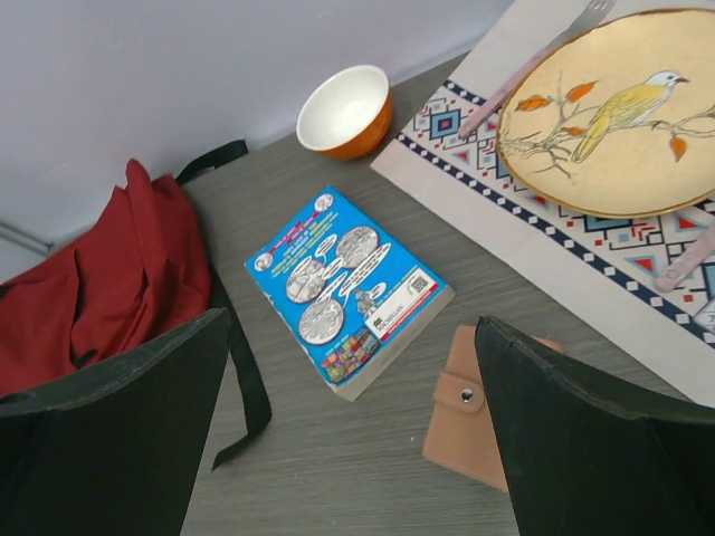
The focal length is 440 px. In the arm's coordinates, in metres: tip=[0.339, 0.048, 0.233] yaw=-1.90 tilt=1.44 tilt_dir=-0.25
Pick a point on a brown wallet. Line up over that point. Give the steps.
Brown wallet: pixel (475, 412)
Where the gripper would land: (506, 430)
Error right in the picture ≈ -0.017 m
Error up in the picture ≈ 0.011 m
Picture right, in the arm's axes = (cos(yaw), sin(yaw)) = (cos(-1.90), sin(-1.90)) = (-0.323, -0.946)
Picture up, in the arm's axes = (-sin(yaw), cos(yaw)) = (0.946, -0.323)
Move = error right × picture right + error up × picture up = -0.017 × (-0.323, -0.946) + 0.011 × (0.946, -0.323) = (0.016, 0.013) m
Goal = tip + move = (0.339, 0.048) + (0.016, 0.013) = (0.355, 0.061) m
Length of the move = √(0.016² + 0.013²) = 0.021 m
Lined up to begin with (within 0.02 m)? 0.021 ≥ 0.02, so no
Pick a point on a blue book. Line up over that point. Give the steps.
Blue book: pixel (345, 290)
Where the gripper would land: (506, 430)
Error right in the picture ≈ -0.118 m
Error up in the picture ≈ 0.129 m
Picture right, in the arm's axes = (cos(yaw), sin(yaw)) = (cos(-1.90), sin(-1.90)) = (-0.323, -0.946)
Picture up, in the arm's axes = (-sin(yaw), cos(yaw)) = (0.946, -0.323)
Move = error right × picture right + error up × picture up = -0.118 × (-0.323, -0.946) + 0.129 × (0.946, -0.323) = (0.160, 0.070) m
Goal = tip + move = (0.339, 0.048) + (0.160, 0.070) = (0.499, 0.118) m
Length of the move = √(0.160² + 0.070²) = 0.175 m
Lined up to begin with (within 0.02 m)? 0.175 ≥ 0.02, so no
